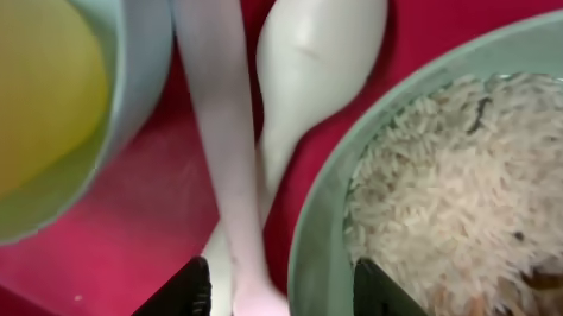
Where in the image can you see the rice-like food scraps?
(463,195)

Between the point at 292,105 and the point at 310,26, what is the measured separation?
24mm

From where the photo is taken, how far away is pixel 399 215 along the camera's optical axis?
0.377ft

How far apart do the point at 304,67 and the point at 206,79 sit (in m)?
0.03

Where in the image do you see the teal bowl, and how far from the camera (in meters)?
(137, 29), 0.091 meters

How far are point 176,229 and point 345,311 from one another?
0.224ft

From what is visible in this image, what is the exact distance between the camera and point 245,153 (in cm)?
12.5

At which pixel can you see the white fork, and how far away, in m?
(216,100), 0.120 m

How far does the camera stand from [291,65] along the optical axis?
0.11 metres

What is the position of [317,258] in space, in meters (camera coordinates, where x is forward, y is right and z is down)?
(0.114, 0.011, 0.029)

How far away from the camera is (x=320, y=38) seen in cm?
10.9

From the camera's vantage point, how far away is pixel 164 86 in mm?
130

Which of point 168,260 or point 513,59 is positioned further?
point 168,260

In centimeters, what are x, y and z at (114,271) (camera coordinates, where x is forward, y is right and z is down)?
(16.0, -6.8, 4.6)

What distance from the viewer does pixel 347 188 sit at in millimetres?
116

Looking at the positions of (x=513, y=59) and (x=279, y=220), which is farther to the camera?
(x=279, y=220)

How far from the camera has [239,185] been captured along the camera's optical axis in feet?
0.42

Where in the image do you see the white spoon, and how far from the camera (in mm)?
(320, 23), 107 mm

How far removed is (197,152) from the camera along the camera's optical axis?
0.14m

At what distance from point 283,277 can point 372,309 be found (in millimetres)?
71

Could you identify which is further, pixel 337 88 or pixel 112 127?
pixel 337 88
